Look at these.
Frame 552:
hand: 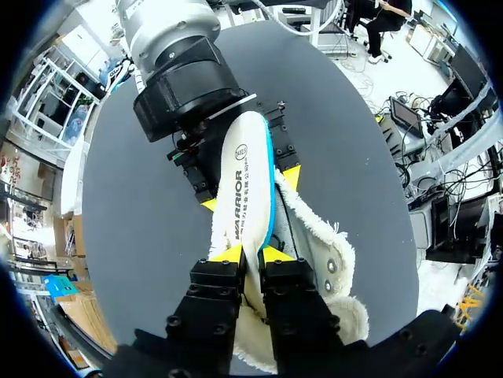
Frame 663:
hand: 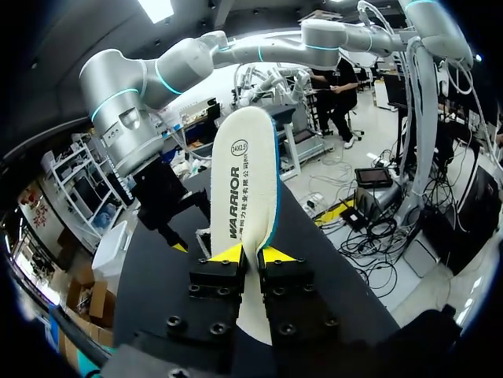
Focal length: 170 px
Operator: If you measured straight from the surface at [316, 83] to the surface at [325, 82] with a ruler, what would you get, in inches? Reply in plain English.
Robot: Roughly 6.5 in.
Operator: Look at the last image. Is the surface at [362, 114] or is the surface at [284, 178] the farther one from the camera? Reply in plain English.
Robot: The surface at [362, 114] is the farther one.
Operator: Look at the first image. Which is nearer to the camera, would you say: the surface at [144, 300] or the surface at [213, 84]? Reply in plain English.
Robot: The surface at [213, 84] is closest.
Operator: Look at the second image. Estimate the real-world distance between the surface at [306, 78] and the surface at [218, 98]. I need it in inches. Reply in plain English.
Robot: They're about 133.5 in apart.
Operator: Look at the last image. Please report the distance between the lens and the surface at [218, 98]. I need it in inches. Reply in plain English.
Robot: Roughly 164.3 in.
